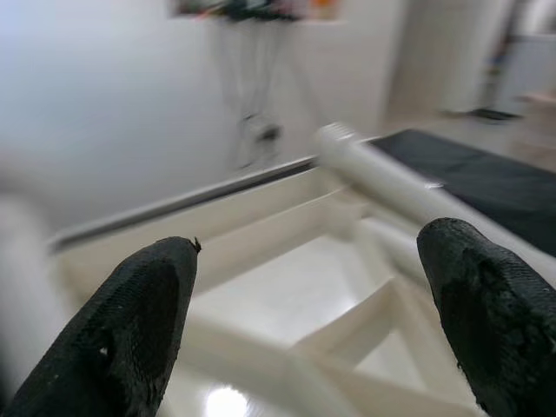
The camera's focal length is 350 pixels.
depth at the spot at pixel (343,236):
34 centimeters
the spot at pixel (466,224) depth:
9 centimeters
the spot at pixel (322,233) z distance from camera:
35 centimeters
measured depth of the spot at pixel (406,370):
21 centimeters
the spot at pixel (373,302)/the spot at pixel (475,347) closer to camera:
The spot at pixel (475,347)
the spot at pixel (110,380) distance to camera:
6 centimeters
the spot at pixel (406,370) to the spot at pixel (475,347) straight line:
16 centimeters
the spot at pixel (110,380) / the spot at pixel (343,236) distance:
29 centimeters
